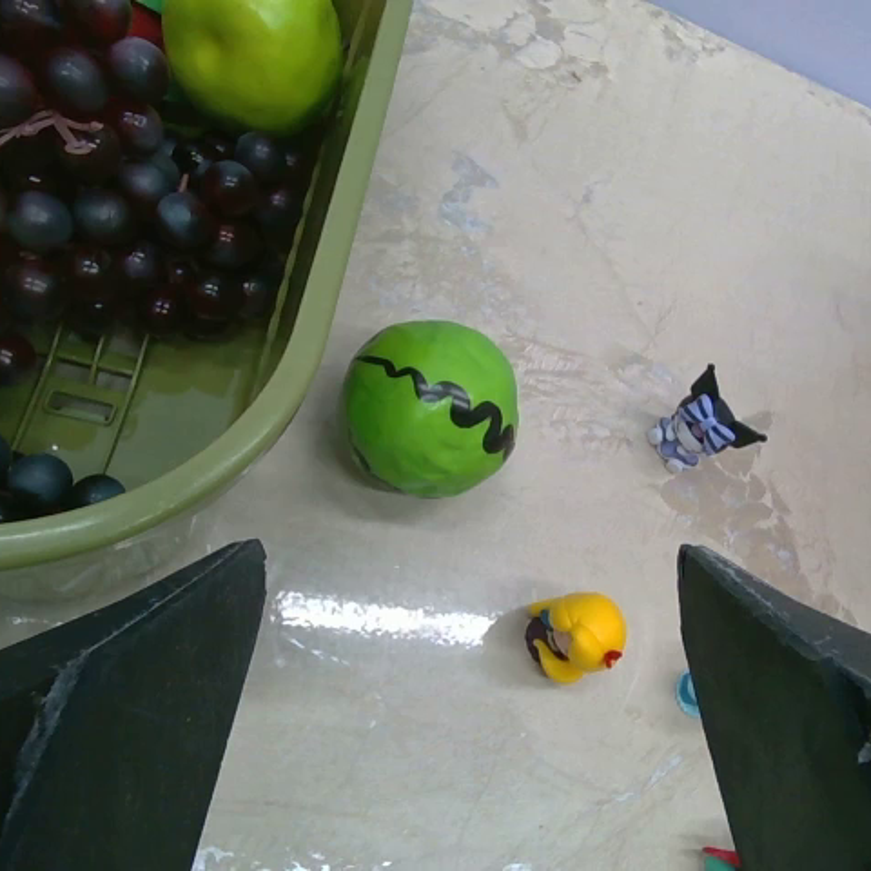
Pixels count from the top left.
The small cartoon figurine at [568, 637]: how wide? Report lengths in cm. 3.4 cm.
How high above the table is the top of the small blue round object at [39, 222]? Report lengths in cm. 9.5 cm.
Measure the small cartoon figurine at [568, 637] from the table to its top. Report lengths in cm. 5.5 cm.
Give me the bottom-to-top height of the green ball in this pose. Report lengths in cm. 8.1 cm.
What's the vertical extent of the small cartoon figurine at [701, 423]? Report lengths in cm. 5.3 cm.
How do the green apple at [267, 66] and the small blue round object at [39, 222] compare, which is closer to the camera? The small blue round object.
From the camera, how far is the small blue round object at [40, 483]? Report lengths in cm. 23.6 cm.
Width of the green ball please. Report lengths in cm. 7.5 cm.
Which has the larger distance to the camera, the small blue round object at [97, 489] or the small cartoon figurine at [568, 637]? The small cartoon figurine.
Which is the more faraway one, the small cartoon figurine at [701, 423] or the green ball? The small cartoon figurine.
